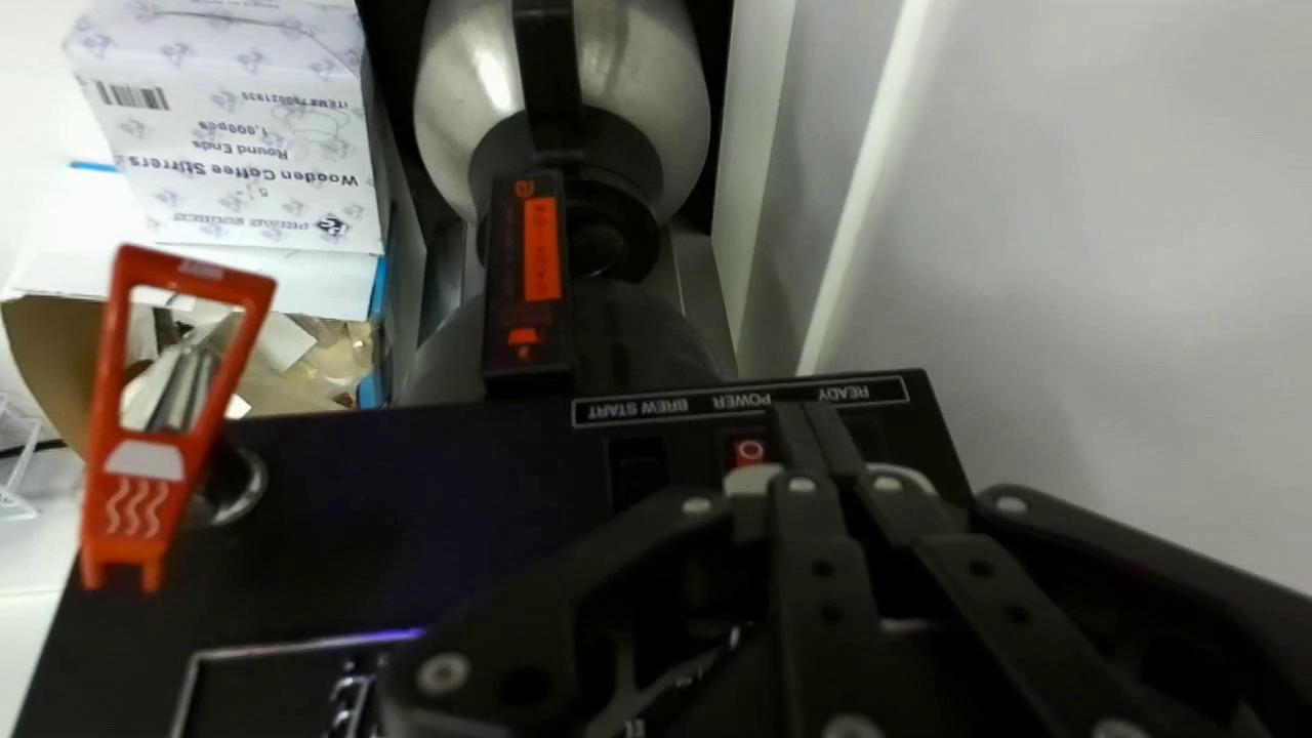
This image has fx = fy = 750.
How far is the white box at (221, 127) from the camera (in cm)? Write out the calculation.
True size ≈ 14.4 cm
Edges: (101, 127), (367, 127)
Size in pixels = 367 − 101 = 266 px
Distance from the camera = focal length × true size ÷ size in pixels = 750 × 14.4 ÷ 266 = 40.6 cm
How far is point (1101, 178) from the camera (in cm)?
23.4
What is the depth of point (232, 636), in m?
0.16
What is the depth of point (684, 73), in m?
0.41
